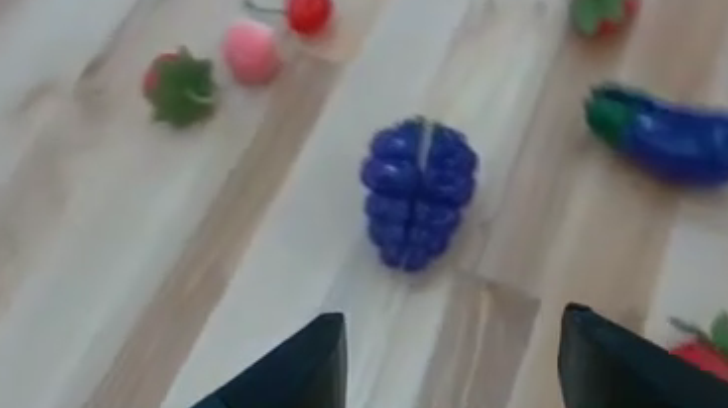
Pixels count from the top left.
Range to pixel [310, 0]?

about 337 millimeters

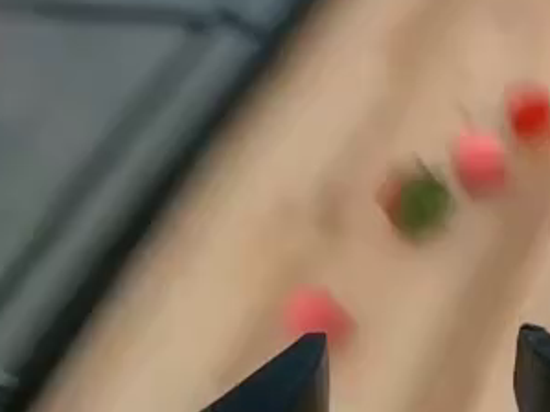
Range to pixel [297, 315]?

about 299 millimeters

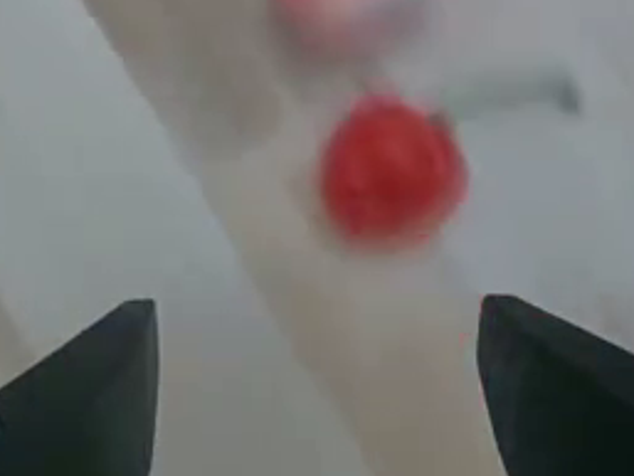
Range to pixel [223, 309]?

about 153 millimeters

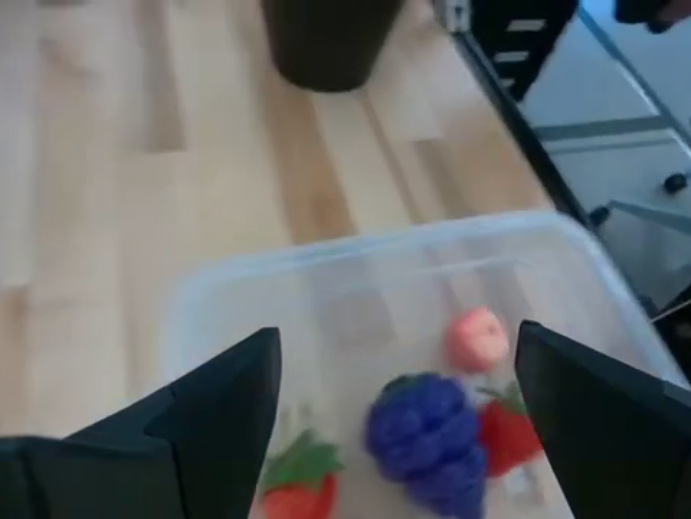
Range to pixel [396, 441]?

about 181 millimeters

